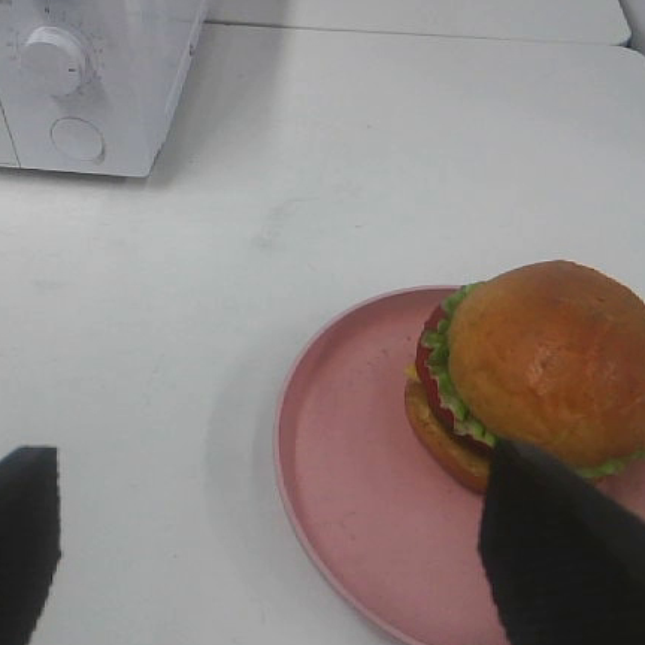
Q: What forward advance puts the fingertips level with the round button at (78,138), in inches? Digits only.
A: 16.1
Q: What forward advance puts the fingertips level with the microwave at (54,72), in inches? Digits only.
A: 14.5
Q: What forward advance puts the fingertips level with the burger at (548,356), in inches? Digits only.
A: 6.7
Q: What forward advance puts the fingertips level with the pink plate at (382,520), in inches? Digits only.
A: 8.1
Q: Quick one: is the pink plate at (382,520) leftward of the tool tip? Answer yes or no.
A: no
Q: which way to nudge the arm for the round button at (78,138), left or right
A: left
